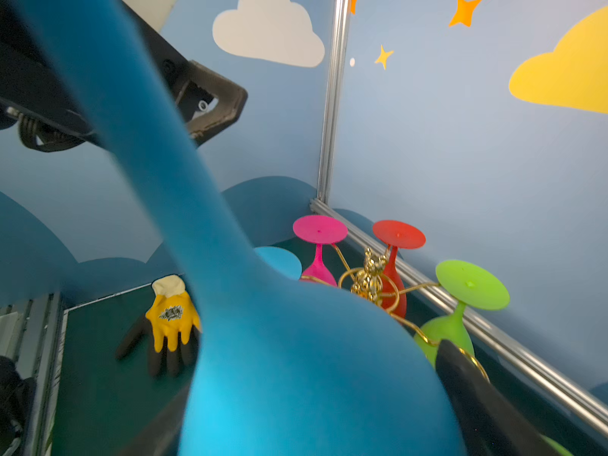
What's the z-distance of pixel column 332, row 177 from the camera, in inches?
35.2 in

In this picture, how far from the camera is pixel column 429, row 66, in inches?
20.3 in

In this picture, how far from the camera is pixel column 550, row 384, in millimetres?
436 mm

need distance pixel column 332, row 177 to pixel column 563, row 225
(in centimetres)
62.6 cm

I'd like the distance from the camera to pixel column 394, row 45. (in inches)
22.7 in

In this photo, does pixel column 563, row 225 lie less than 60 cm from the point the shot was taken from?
yes

